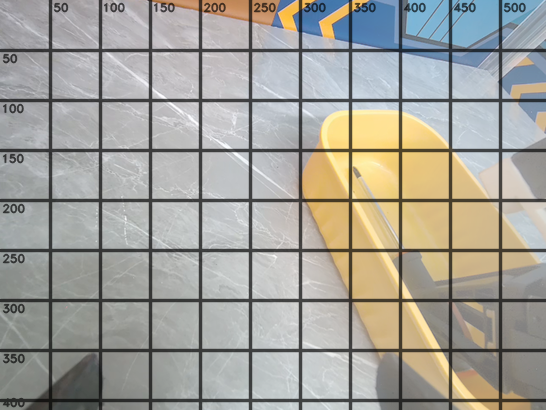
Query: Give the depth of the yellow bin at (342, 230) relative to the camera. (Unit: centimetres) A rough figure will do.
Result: About 25 centimetres.
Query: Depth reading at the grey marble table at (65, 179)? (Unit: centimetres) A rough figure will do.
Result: About 21 centimetres.
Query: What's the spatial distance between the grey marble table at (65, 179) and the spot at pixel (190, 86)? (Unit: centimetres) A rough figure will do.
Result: About 17 centimetres.
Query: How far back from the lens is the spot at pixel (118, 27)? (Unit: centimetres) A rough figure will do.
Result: About 32 centimetres.
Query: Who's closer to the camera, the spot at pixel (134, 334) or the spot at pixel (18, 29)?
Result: The spot at pixel (134, 334).
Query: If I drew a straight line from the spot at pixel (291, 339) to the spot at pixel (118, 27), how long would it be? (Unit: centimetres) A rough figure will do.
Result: About 37 centimetres.
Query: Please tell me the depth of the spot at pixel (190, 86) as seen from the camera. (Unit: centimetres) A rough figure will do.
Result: About 32 centimetres.
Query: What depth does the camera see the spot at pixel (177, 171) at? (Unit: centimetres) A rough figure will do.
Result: About 25 centimetres.
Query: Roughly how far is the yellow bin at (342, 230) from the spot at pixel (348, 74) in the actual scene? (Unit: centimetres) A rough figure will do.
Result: About 32 centimetres.
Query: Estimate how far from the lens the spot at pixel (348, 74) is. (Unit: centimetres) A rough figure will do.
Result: About 47 centimetres.
